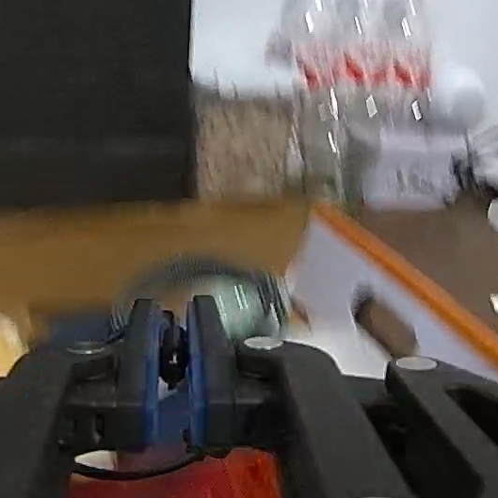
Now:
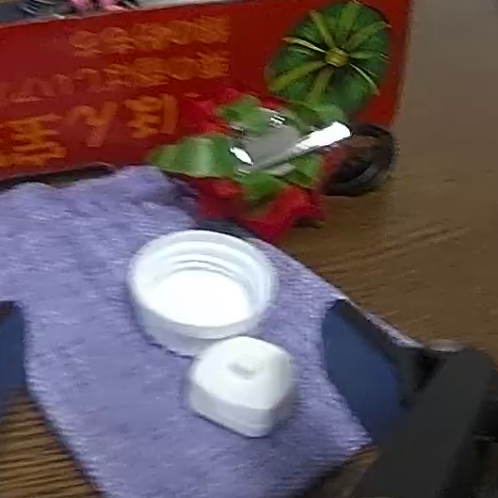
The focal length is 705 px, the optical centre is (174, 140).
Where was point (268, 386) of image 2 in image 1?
out of view
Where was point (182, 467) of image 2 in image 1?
out of view
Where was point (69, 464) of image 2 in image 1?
out of view
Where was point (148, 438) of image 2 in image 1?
out of view
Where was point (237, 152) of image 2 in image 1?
out of view
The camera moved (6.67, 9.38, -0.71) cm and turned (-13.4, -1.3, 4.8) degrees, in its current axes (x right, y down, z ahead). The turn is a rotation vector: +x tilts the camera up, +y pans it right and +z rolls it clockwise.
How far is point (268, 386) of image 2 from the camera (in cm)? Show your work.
In image 1: out of view, so can't triangulate
Estimated depth ≈ 16.9 cm
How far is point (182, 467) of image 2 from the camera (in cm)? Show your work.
In image 1: out of view, so can't triangulate
Estimated depth ≈ 15.9 cm
